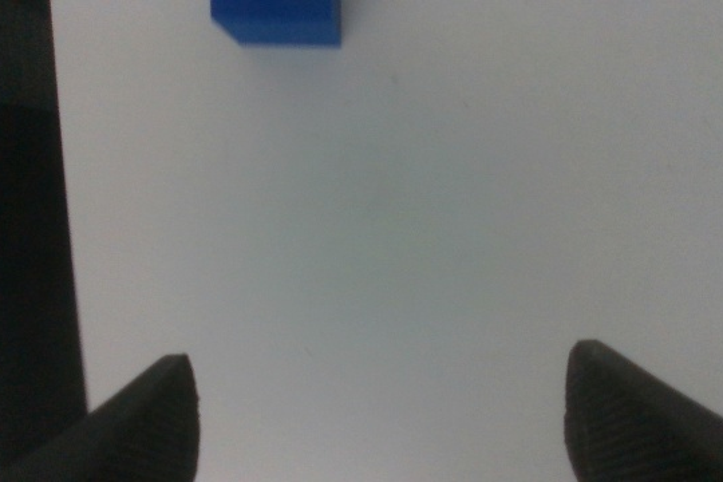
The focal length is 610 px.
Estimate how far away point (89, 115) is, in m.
0.300
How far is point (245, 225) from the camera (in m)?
0.307
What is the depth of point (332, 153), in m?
0.299
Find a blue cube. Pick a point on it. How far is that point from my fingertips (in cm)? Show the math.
Where the fingertips would meet: pixel (386, 399), depth ≈ 11.9 cm
Blue cube: pixel (273, 22), depth ≈ 24.1 cm
Forward = object depth − fingertip depth = 24.1 − 11.9 = 12.2 cm
Right of the fingertips ≈ -4.1 cm
Down from the fingertips ≈ -11.8 cm
Straight-line distance = √(forward² + right² + down²) = √(12.2² + (-4.1)² + (-11.8)²) = 17.5 cm
